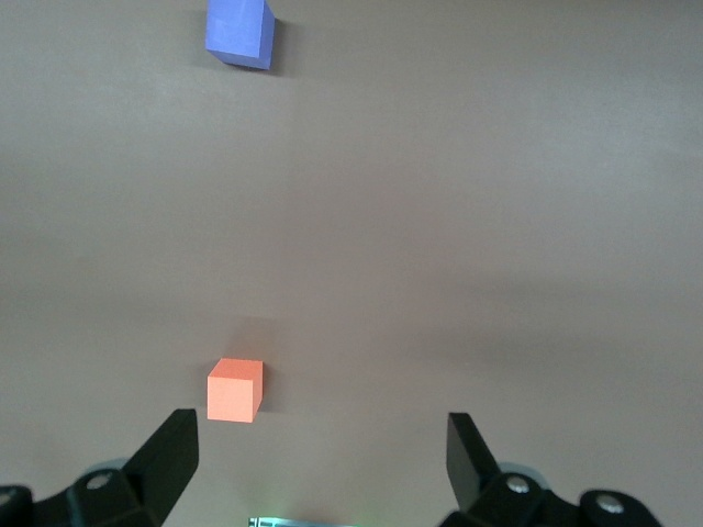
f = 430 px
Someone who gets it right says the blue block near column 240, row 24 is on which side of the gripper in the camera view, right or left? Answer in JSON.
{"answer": "left"}

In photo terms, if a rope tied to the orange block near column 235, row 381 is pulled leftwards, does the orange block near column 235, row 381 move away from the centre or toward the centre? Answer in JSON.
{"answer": "away from the centre"}

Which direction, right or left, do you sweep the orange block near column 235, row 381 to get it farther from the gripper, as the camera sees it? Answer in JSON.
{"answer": "left"}

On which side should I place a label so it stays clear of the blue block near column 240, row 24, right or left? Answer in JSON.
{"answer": "right"}

